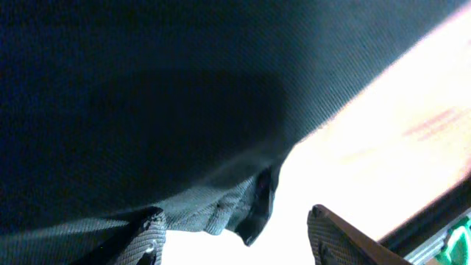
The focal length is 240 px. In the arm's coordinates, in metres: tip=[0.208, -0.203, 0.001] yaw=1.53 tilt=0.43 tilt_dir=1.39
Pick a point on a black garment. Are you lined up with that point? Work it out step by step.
Black garment: at (165, 94)
Where the gripper would land: (223, 195)
Gap right in the image: about -0.018 m
Gap up in the image: about 0.049 m
Image right, in the arm's axes = (cos(yaw), sin(yaw)) = (cos(1.53), sin(1.53)) = (0.041, 0.999)
Image up, in the arm's axes = (-sin(yaw), cos(yaw)) = (-0.999, 0.041)
Move = gap right * image right + gap up * image up = -0.018 * (0.041, 0.999) + 0.049 * (-0.999, 0.041) = (-0.050, -0.016) m
Goal = tip + move = (0.208, -0.203) + (-0.050, -0.016) = (0.158, -0.219) m
Length of the move = sqrt((-0.050)^2 + (-0.016)^2) = 0.052 m
Lined up (within 0.02 m)? 0.052 >= 0.02, so no
